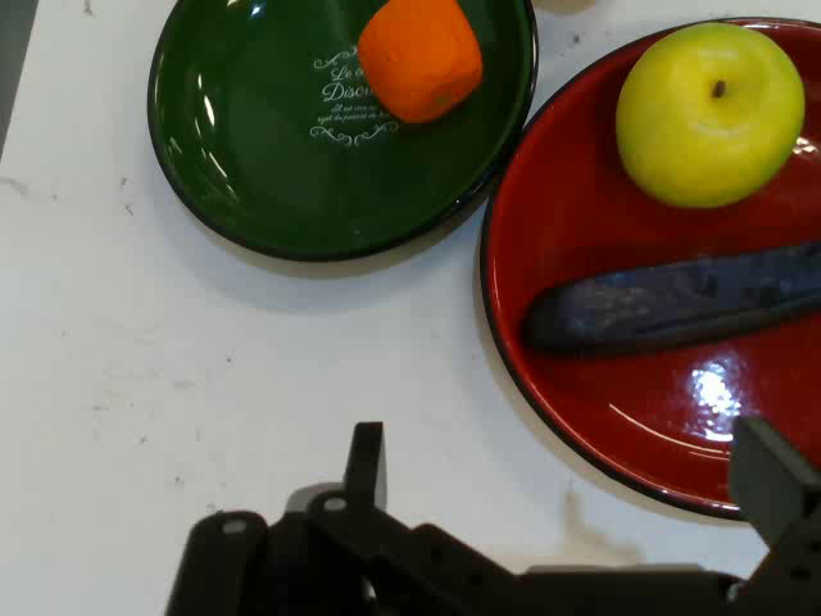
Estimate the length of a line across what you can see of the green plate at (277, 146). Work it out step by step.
Physical size ≈ 21.5 cm
Edges: (150, 130), (520, 130)
Size in the image = 520 - 150 = 370 px
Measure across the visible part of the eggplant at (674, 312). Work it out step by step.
Physical size ≈ 3.9 cm
Edges: (667, 264), (680, 345)
Size in the image = √((680 - 667)² + (345 - 264)²) = 82 px
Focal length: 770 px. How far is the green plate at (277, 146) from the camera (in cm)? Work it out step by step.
Distance = focal length · physical size / size in the image = 770 · 21.5 / 370 = 44.7 cm
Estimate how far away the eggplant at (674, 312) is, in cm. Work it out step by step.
Distance = focal length · physical size / size in the image = 770 · 3.9 / 82 = 36.6 cm
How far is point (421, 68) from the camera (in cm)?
40.3
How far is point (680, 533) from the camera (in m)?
0.369
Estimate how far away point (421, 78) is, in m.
0.405
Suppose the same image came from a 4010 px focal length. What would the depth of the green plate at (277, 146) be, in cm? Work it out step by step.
Distance = focal length · physical size / size in the image = 4010 · 21.5 / 370 = 233.0 cm
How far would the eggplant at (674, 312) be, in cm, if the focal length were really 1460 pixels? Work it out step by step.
Distance = focal length · physical size / size in the image = 1460 · 3.9 / 82 = 69.4 cm
